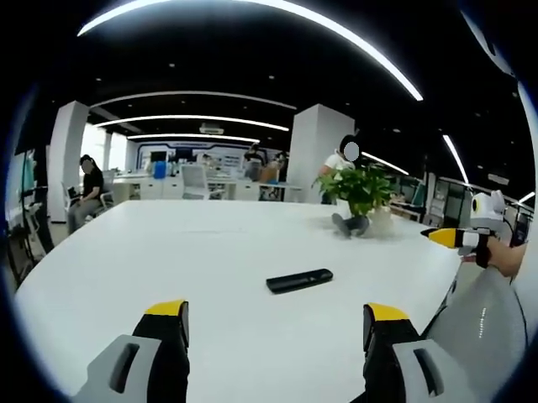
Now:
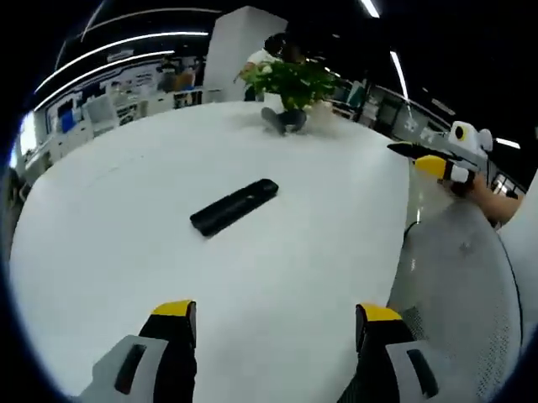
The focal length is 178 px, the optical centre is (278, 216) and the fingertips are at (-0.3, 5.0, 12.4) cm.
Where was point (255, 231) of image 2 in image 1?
[310, 299]
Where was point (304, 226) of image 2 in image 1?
[347, 303]
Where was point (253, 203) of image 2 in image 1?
[313, 282]
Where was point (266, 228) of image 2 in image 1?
[319, 299]
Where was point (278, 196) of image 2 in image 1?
[333, 281]
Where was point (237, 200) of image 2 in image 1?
[302, 278]
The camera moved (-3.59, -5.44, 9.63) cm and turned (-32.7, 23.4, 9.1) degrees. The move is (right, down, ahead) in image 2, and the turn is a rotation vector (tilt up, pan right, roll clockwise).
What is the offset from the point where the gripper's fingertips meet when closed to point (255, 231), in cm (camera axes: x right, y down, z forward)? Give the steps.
In image 1: (310, 299)
Lens distortion: too large to triangulate
Depth by eye ≈ 23.2 cm
Right of the camera = (x - centre x) · depth / focal length = (255 - 278) · 23.2 / 178 = -3.0 cm
Down from the camera = (y - centre y) · depth / focal length = (231 - 216) · 23.2 / 178 = 2.0 cm
From the fingertips = (right, down, depth) - fingertips = (-3.0, 2.0, 23.2) - (-0.3, 5.0, 12.4) = (-2.7, -3.0, 10.8) cm
Between the fingers? no
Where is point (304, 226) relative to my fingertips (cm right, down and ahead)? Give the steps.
In image 1: (347, 303)
Lens distortion: too large to triangulate
Depth by eye ≈ 25.5 cm
Right of the camera = (x - centre x) · depth / focal length = (304 - 278) · 25.5 / 178 = 3.7 cm
Down from the camera = (y - centre y) · depth / focal length = (226 - 216) · 25.5 / 178 = 1.4 cm
From the fingertips = (right, down, depth) - fingertips = (3.7, 1.4, 25.5) - (-0.3, 5.0, 12.4) = (4.0, -3.6, 13.1) cm
Between the fingers? no
